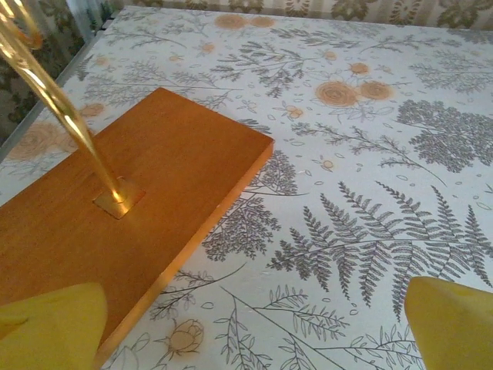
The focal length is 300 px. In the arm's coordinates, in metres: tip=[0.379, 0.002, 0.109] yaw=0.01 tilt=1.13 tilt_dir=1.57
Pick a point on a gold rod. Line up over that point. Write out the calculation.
Gold rod: at (62, 116)
Where the gripper would land: (250, 350)
Gap right in the image ≈ -0.090 m
Gap up in the image ≈ 0.084 m
Image right, in the arm's axes = (cos(yaw), sin(yaw)) = (cos(0.01), sin(0.01)) = (1.000, 0.010)
Image up, in the arm's axes = (-sin(yaw), cos(yaw)) = (-0.010, 1.000)
Move = gap right × image right + gap up × image up = -0.090 × (1.000, 0.010) + 0.084 × (-0.010, 1.000) = (-0.091, 0.083) m
Goal = tip + move = (0.379, 0.002) + (-0.091, 0.083) = (0.288, 0.085) m
Distance to move = √((-0.091)² + 0.083²) = 0.123 m
Lined up already (within 0.02 m)? 0.123 ≥ 0.02, so no
